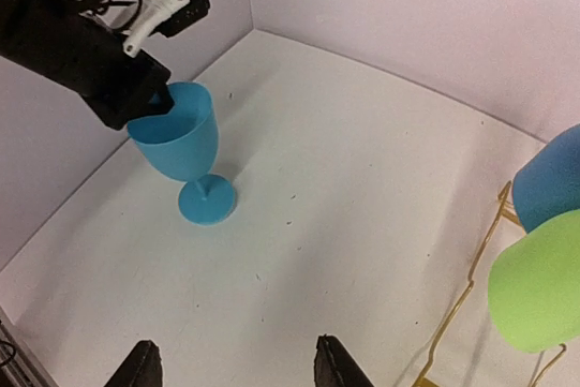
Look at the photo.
The green bowl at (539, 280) — left of the gripper or not? Write 1 for yes and 0 for no.
0
How far ahead of your fingertips is the green bowl, counting only the way the gripper faces? Roughly is fine.
5 centimeters forward.
